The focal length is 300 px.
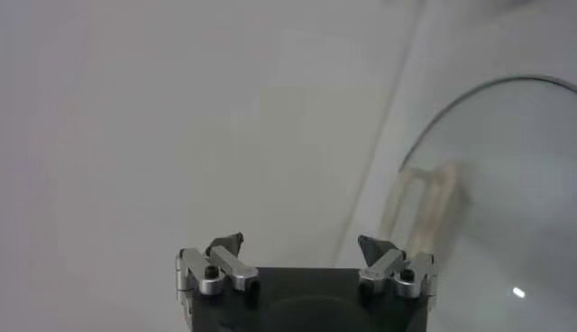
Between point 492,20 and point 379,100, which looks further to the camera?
point 379,100

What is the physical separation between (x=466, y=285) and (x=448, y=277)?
2.2 centimetres

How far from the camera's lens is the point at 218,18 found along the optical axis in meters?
0.482

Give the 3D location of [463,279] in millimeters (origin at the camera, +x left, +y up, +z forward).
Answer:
(-147, -95, 249)

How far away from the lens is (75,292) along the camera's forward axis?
556mm

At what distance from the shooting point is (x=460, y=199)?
278 mm

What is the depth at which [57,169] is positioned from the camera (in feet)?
1.680

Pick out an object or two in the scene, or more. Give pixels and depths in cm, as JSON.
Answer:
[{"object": "cover", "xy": [487, 207], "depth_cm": 24.5}]

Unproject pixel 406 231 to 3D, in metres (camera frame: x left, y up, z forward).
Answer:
(-0.111, -0.061, 0.281)

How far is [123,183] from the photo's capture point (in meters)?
0.523

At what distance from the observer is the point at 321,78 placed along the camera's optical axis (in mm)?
508

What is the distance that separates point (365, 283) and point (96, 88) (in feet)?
1.751

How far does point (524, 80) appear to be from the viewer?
0.243m

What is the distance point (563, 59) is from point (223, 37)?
17.12 inches

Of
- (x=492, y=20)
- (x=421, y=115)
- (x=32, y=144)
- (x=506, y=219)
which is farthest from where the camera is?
(x=32, y=144)

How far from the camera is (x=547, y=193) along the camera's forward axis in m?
0.199

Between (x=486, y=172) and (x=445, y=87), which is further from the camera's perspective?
(x=445, y=87)

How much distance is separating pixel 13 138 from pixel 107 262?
0.266 meters
